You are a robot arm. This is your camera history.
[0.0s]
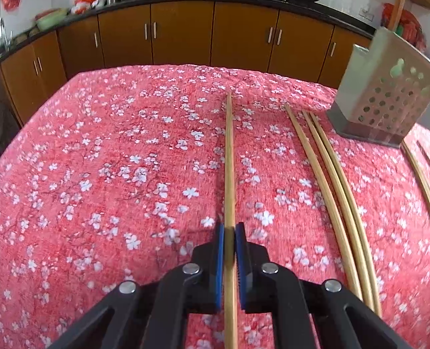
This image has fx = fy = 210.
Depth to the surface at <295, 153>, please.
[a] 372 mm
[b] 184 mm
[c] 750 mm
[b] 184 mm
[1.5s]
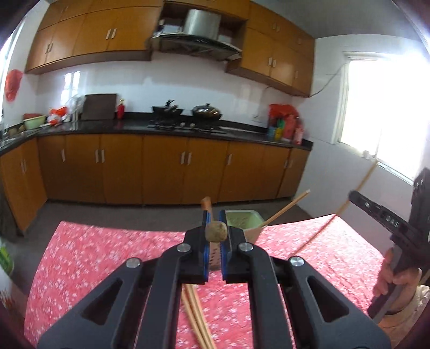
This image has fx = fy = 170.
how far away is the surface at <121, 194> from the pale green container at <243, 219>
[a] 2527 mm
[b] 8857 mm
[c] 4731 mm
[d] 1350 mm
[d] 1350 mm
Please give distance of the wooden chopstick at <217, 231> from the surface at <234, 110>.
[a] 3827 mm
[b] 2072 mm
[b] 2072 mm
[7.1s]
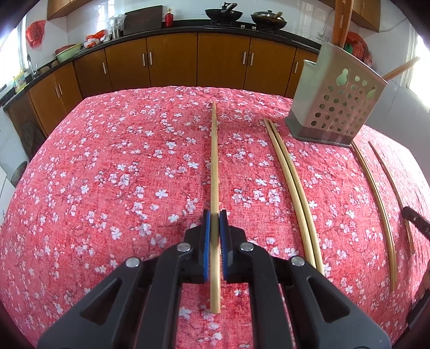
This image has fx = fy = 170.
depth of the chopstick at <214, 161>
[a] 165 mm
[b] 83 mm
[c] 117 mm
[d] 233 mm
[a] 165 mm
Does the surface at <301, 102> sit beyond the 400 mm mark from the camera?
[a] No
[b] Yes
[a] No
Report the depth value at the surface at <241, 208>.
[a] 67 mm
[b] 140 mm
[b] 140 mm
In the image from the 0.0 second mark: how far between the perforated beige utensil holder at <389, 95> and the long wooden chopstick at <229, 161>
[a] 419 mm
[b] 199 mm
[b] 199 mm
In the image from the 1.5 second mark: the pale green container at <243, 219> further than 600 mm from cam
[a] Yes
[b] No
[b] No
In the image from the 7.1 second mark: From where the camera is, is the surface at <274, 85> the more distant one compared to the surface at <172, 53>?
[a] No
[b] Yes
[b] Yes
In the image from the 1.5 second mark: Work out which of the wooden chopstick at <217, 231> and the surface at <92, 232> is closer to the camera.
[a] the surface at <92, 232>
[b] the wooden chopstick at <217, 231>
[b] the wooden chopstick at <217, 231>
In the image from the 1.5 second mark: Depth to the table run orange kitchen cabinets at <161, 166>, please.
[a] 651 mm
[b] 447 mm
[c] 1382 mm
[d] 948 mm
[c] 1382 mm
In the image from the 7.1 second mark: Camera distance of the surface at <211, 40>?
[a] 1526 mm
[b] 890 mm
[b] 890 mm
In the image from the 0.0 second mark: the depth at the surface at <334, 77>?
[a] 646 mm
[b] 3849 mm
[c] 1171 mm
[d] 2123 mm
[c] 1171 mm
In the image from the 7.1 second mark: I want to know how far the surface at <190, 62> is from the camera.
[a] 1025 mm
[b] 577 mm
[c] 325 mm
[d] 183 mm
[a] 1025 mm
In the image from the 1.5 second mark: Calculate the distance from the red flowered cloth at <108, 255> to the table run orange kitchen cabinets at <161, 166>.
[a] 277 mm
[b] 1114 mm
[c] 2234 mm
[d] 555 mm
[b] 1114 mm
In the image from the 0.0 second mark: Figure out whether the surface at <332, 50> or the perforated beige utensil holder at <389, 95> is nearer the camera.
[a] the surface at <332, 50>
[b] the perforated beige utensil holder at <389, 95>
[b] the perforated beige utensil holder at <389, 95>
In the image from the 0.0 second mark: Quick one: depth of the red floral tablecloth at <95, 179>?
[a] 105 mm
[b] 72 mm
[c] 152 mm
[c] 152 mm
